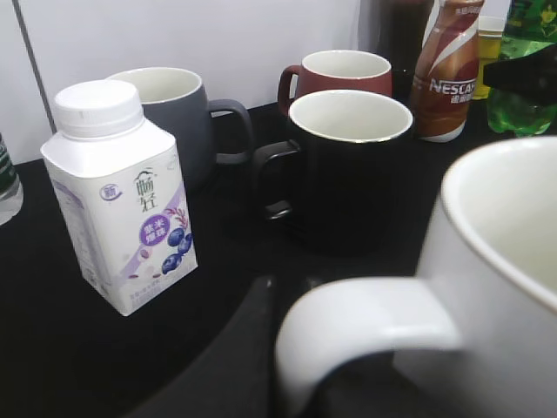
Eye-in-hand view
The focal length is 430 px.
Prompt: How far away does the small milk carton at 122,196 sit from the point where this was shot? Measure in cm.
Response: The camera is 20.7 cm from the small milk carton at 122,196.

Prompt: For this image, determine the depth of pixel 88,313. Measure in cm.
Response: 24.0 cm.

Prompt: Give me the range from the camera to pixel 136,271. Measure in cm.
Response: I'd say 23.0 cm.

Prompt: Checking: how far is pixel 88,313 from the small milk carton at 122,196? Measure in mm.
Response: About 79 mm.

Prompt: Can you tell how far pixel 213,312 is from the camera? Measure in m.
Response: Estimated at 0.241 m.

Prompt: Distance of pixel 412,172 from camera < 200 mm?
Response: nope

